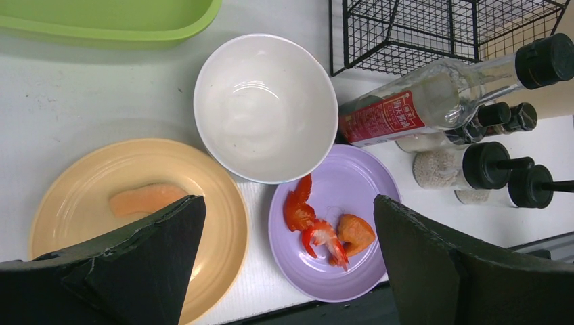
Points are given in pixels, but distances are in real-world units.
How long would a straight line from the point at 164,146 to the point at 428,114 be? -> 25.6 centimetres
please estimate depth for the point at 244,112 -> 34.9 centimetres
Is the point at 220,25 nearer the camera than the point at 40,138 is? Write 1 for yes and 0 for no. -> 0
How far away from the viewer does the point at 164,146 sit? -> 30.1 centimetres
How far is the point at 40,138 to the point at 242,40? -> 21.8 centimetres
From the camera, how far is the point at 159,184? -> 30.5 centimetres
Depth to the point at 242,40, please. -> 28.9 centimetres
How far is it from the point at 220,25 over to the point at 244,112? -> 11.1 centimetres
